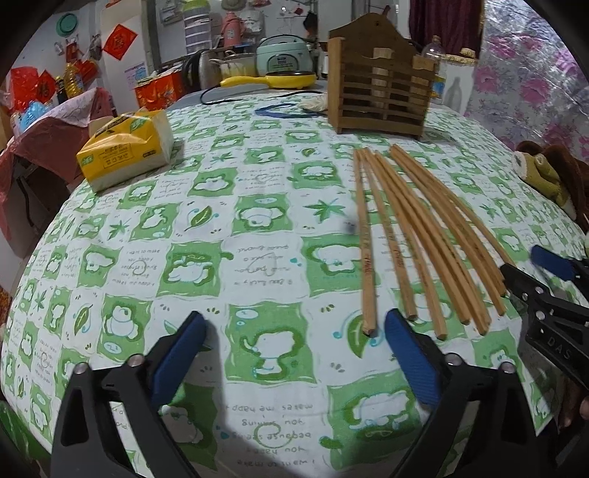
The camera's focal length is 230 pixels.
- the green-and-white tablecloth at pixel x=228, y=257 depth (from camera): 14.0 cm.
- pixel x=223, y=196 vs the yellow pan at pixel x=272, y=80 nearer: Pixel x=223, y=196.
- the yellow tissue pack at pixel x=125, y=148 distance from viewpoint: 18.3 cm.
- nearer of the slatted wooden utensil holder at pixel x=381, y=97 and pixel x=327, y=357: Pixel x=327, y=357.
- farther target (pixel x=456, y=265, pixel x=177, y=420): Pixel x=456, y=265.
- lens-to-pixel x=288, y=274 distance: 13.2 cm.
- real distance the yellow tissue pack at pixel x=125, y=148 to the slatted wooden utensil holder at pixel x=381, y=97: 32.5 cm.
